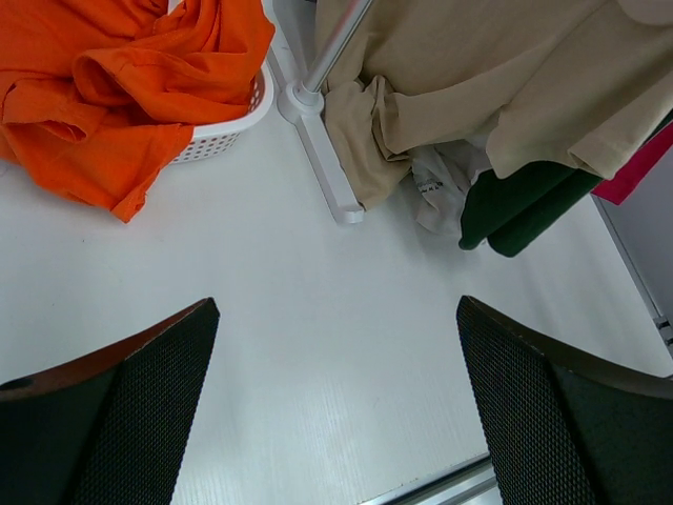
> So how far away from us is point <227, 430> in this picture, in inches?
14.4 inches
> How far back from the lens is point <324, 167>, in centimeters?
51.2 centimeters
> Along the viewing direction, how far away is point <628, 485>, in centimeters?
6.5 centimeters
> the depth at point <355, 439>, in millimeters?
411 millimeters
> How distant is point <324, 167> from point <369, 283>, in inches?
6.1 inches
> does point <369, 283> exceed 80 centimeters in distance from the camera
No
